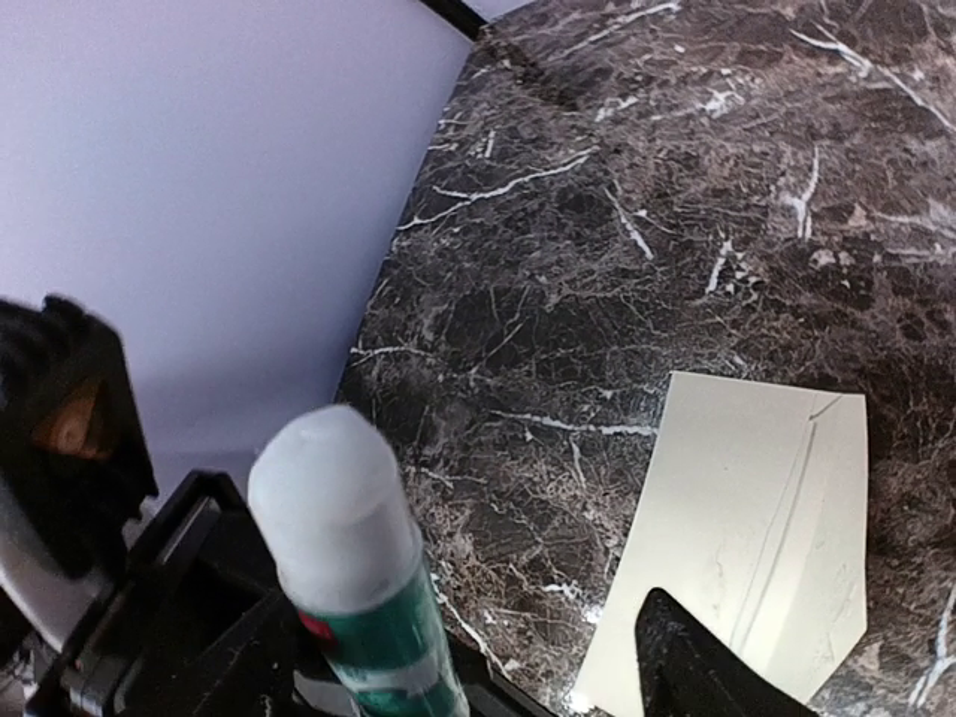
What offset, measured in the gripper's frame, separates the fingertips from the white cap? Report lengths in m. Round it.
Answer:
0.02 meters to the left, 0.05 meters up, 0.02 meters back.
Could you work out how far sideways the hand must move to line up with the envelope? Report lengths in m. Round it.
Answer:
0.15 meters to the right.
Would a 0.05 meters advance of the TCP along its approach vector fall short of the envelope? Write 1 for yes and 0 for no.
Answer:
1
